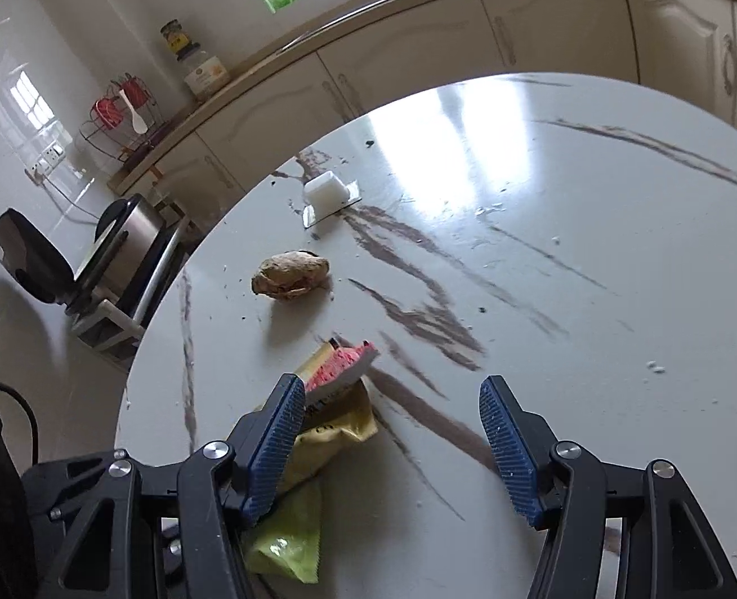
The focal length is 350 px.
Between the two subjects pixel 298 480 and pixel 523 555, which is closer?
pixel 523 555

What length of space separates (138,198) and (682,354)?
105.4 centimetres

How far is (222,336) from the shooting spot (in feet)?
0.760

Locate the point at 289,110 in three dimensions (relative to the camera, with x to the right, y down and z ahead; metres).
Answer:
(-0.214, -0.491, 0.799)

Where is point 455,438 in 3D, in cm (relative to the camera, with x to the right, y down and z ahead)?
(3.2, 5.3, 12.2)

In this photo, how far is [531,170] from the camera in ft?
0.603

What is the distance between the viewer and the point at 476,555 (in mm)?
92

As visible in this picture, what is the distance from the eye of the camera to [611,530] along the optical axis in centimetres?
7.4

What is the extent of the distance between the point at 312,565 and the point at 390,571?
30 millimetres

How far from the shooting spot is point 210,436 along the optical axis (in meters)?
0.182

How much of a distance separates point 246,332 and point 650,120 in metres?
0.318

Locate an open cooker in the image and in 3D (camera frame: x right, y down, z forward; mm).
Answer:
[110,246], at (-618, -122, 657)

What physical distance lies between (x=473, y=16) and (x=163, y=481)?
91.4cm

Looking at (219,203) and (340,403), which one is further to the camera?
(219,203)

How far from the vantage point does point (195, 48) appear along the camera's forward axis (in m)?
0.971

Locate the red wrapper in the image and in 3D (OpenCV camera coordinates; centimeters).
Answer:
(342, 365), at (-1.0, 2.6, 13.4)

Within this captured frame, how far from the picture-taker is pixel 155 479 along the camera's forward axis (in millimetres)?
69

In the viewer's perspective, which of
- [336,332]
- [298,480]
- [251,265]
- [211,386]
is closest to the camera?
[298,480]

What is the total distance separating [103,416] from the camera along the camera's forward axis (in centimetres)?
76.0
